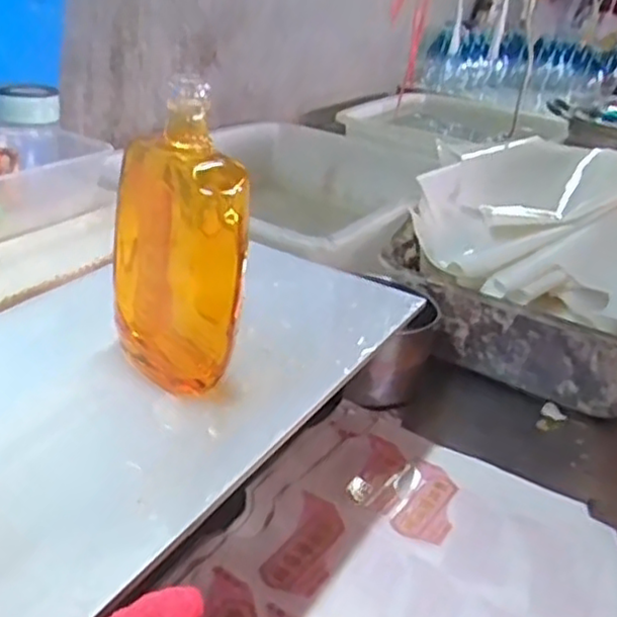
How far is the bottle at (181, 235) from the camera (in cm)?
47.3
